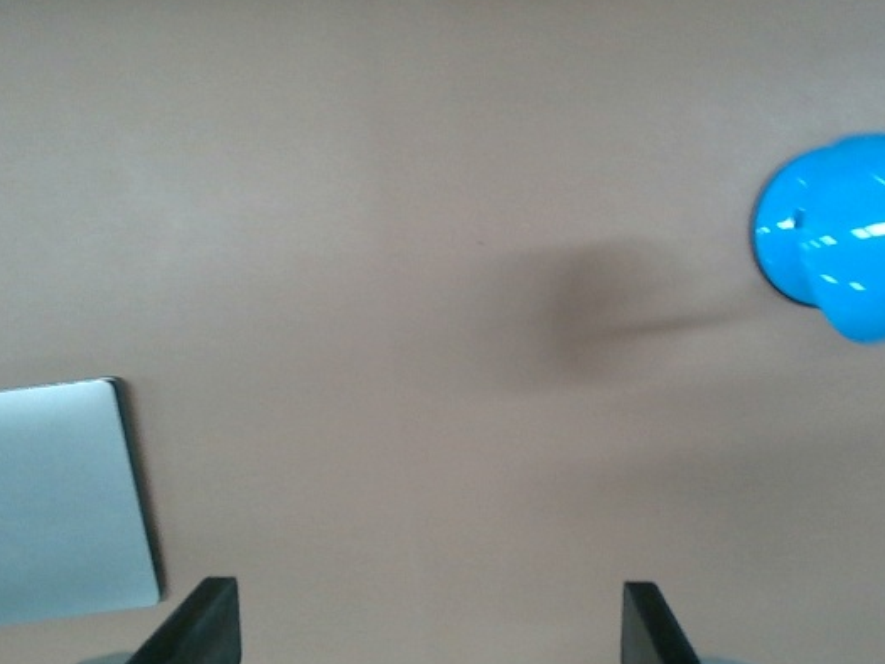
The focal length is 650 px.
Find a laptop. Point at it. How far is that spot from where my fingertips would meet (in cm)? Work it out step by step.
Where the fingertips would meet: pixel (436, 595), depth: about 16.4 cm
Laptop: pixel (42, 536), depth: about 57.5 cm
Forward = object depth - fingertip depth = 57.5 - 16.4 = 41.1 cm
Right of the fingertips: about -37.8 cm
Down from the fingertips: about 9.9 cm
Straight-line distance = sqrt(forward^2 + right^2 + down^2) = sqrt(41.1^2 + (-37.8)^2 + 9.9^2) = 56.7 cm
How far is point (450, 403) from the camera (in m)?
0.58
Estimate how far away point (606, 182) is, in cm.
56.4
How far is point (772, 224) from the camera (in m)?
0.56
